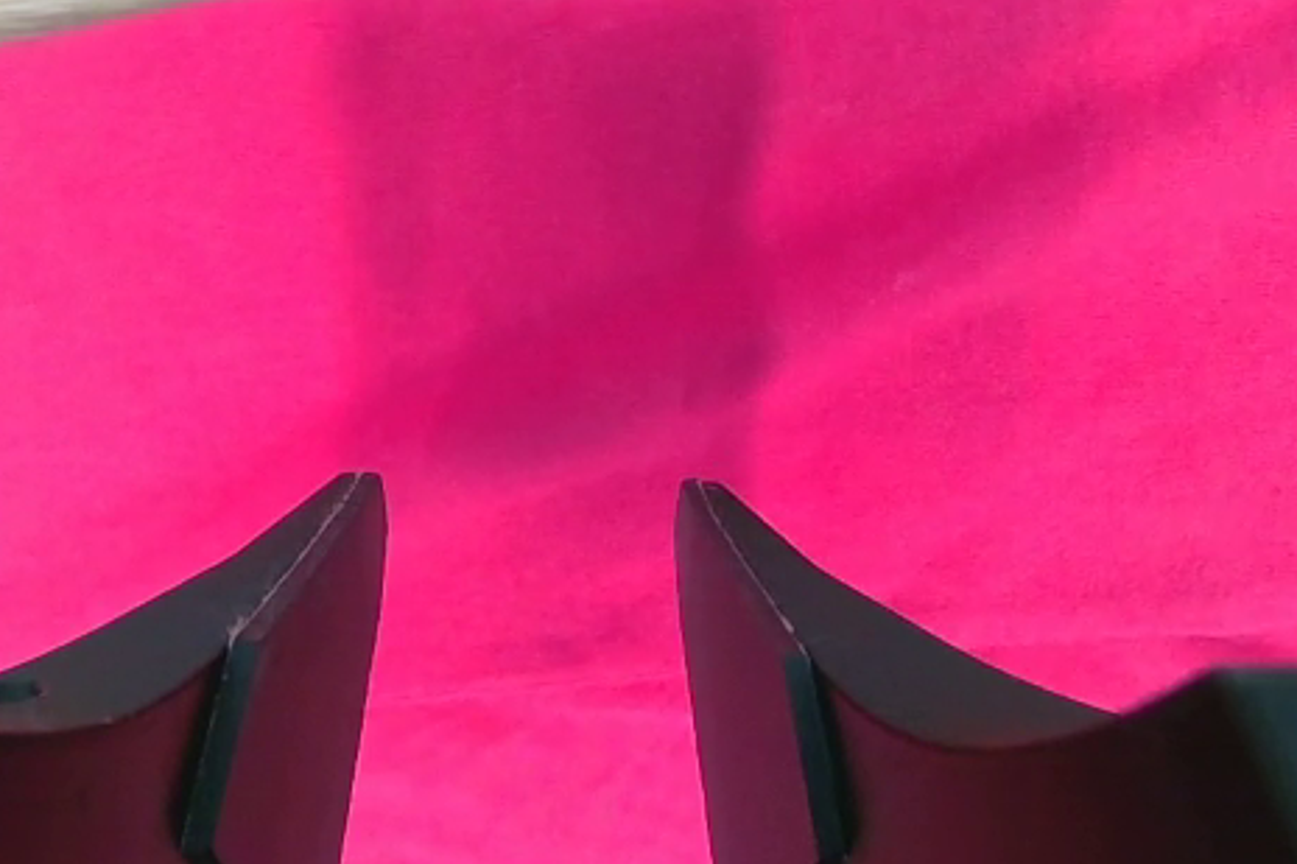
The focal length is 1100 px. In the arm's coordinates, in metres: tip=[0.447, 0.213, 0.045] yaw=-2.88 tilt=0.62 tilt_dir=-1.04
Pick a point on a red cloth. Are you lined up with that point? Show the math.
Red cloth: pixel (990, 239)
Going straight down, the gripper lands at: (553, 452)
Gap right in the picture ~ 0.061 m
Gap up in the picture ~ 0.035 m
Picture right, in the arm's axes = (cos(yaw), sin(yaw)) = (cos(-2.88), sin(-2.88)) = (-0.966, -0.259)
Picture up, in the arm's axes = (-sin(yaw), cos(yaw)) = (0.259, -0.966)
Move = gap right * picture right + gap up * picture up = 0.061 * (-0.966, -0.259) + 0.035 * (0.259, -0.966) = (-0.050, -0.050) m
Target = tip + move = (0.447, 0.213) + (-0.050, -0.050) = (0.397, 0.163) m
Length of the move = sqrt((-0.050)**2 + (-0.050)**2) = 0.071 m
Lined up (within 0.02 m)? 0.071 >= 0.02, so no
